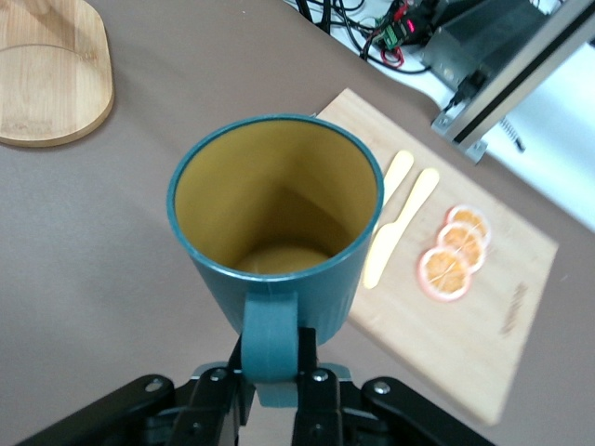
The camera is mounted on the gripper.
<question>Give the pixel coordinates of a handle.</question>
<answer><271, 336></answer>
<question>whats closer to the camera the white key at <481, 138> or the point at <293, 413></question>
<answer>No white key in view</answer>
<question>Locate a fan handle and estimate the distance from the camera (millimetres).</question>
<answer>Not found</answer>
